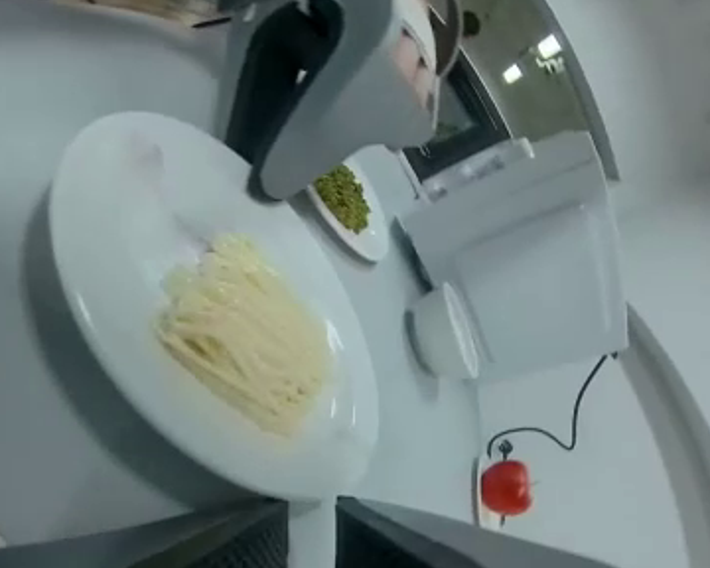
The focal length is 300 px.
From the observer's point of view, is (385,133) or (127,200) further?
(385,133)

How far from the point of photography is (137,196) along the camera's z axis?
0.096 m

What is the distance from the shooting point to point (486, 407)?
25.31 inches

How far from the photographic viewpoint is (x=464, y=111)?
675 mm

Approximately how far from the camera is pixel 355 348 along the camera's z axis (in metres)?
0.171

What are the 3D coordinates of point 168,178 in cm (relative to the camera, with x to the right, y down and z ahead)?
(-7.5, -4.7, 11.1)

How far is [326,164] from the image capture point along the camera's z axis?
0.466ft

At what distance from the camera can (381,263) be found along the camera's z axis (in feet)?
1.030

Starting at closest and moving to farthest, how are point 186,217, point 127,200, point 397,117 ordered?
point 127,200 < point 186,217 < point 397,117

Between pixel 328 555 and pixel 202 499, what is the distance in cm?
7.7

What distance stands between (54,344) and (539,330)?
0.480 metres

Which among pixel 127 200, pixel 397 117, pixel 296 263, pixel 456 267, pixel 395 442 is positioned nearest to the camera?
pixel 127 200

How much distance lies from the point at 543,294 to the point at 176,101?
0.423m

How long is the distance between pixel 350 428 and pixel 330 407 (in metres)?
0.016

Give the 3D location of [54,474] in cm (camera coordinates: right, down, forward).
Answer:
(-7.8, 4.5, 4.4)

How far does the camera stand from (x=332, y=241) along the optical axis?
0.769 feet

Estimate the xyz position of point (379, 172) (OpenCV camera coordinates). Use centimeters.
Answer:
(4.2, -18.7, 50.7)

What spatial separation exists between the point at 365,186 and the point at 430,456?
284 millimetres

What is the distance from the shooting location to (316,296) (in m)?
0.166

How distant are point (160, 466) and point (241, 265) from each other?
0.081 m

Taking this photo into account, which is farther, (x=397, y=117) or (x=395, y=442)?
(x=395, y=442)

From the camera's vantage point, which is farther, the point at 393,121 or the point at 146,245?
the point at 393,121

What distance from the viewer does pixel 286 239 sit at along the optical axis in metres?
0.161
